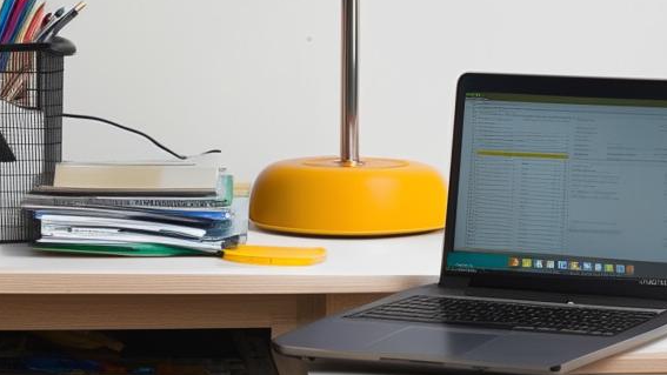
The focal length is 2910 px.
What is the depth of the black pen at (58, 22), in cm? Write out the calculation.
Edge pixels: (37, 42), (81, 2)
Real size across the view ≈ 5.9 cm
Size in pixels = √((81 − 37)² + (42 − 2)²) = 59 px
Depth = focal length × real size ÷ size in pixels = 2910 × 5.9 ÷ 59 = 291.0 cm
